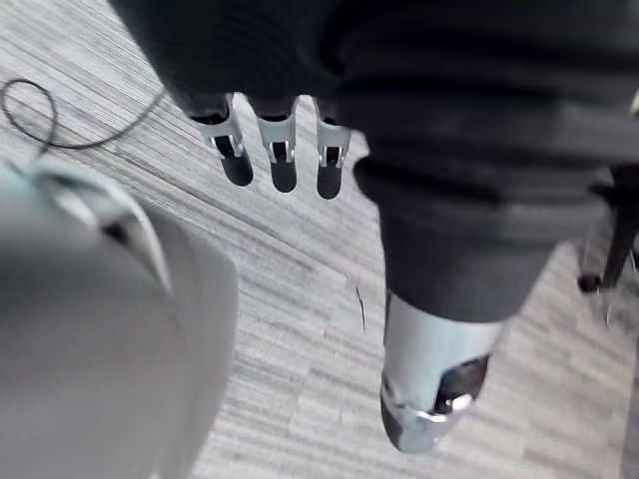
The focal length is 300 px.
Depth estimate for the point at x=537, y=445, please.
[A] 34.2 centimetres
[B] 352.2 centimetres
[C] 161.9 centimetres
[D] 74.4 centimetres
D
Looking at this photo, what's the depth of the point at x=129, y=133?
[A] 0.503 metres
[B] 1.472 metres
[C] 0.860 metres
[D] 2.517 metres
A
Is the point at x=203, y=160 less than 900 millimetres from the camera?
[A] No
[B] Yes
B
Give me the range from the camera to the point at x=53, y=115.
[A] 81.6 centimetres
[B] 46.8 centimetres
B
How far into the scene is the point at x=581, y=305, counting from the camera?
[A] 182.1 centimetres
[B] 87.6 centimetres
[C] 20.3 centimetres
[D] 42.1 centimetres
B
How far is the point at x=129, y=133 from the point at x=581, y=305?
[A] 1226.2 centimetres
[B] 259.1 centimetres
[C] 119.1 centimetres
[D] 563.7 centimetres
C
